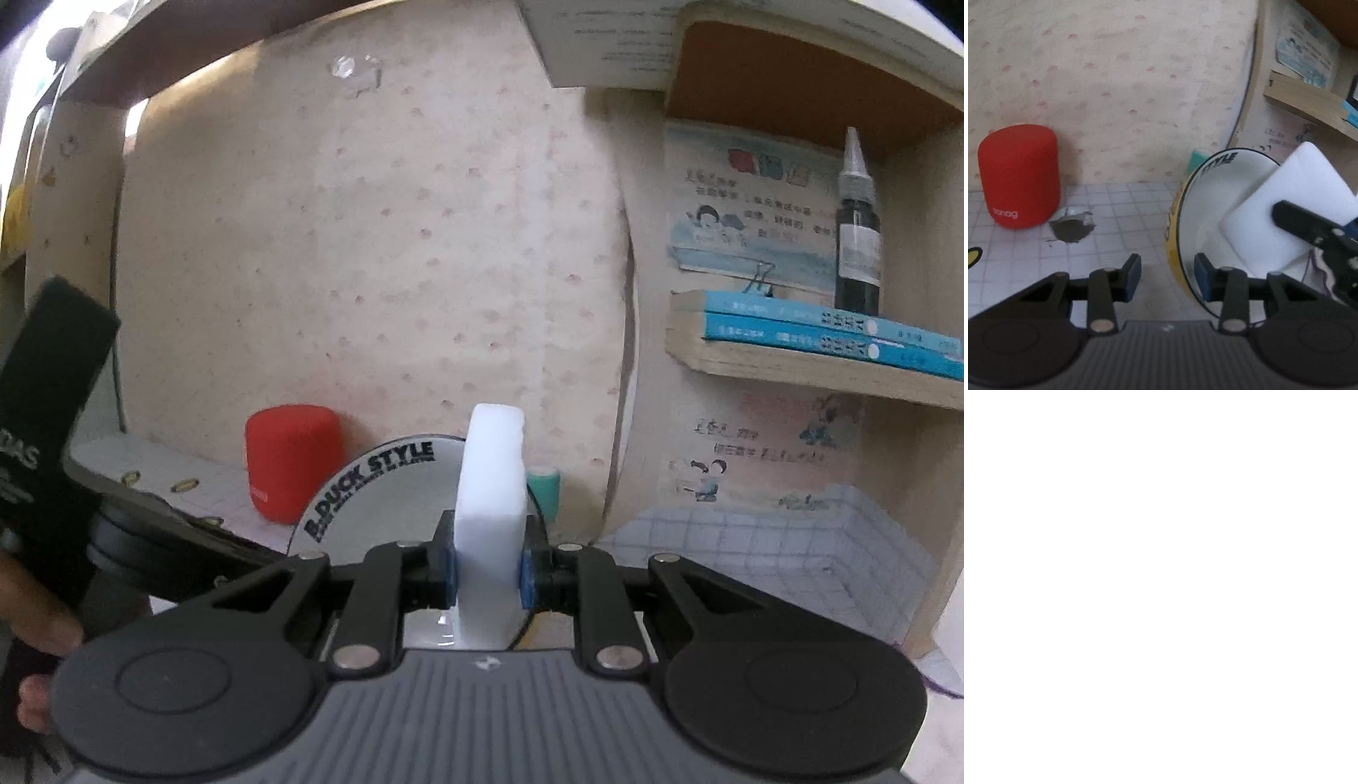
is the camera less than 30 inches away from the point at [304, 285]
True or false?
True.

The point at [260, 446] is how far from the camera? No need to be exact.
11 inches.

Quick one: depth of the point at [612, 590]? No need to be exact.
3 inches.

Which is further off, the point at [767, 431] or the point at [401, 405]?
The point at [401, 405].

Range to the point at [522, 215]? No need to be exact.
10 inches.

What is the direct line distance between the point at [238, 167] and the point at [304, 285]? No need to be exact.
6 inches.

